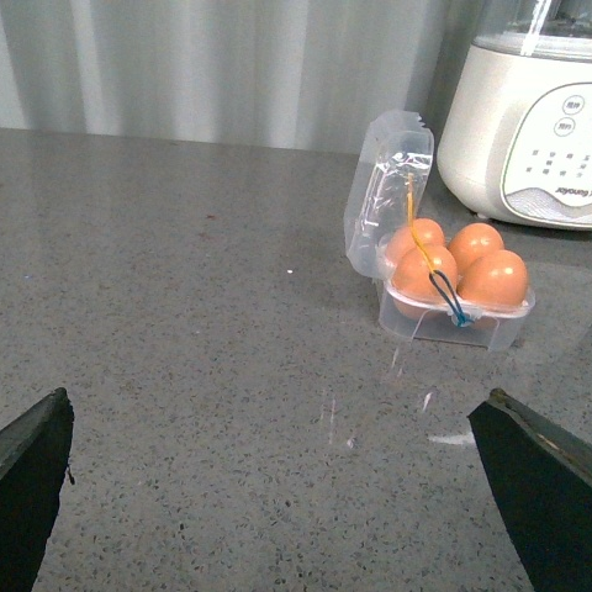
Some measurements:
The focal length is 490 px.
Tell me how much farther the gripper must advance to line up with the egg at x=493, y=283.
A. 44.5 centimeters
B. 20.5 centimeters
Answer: B
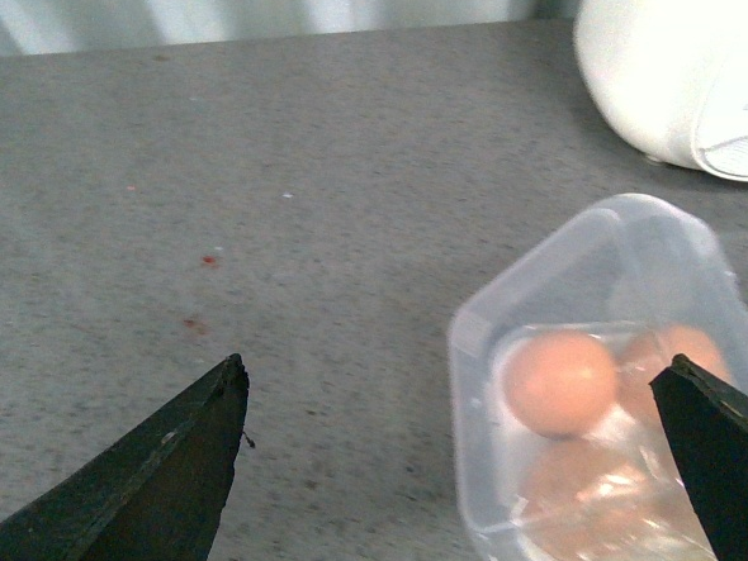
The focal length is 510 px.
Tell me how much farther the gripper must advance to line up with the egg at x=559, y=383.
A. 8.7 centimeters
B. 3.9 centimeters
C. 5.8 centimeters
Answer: C
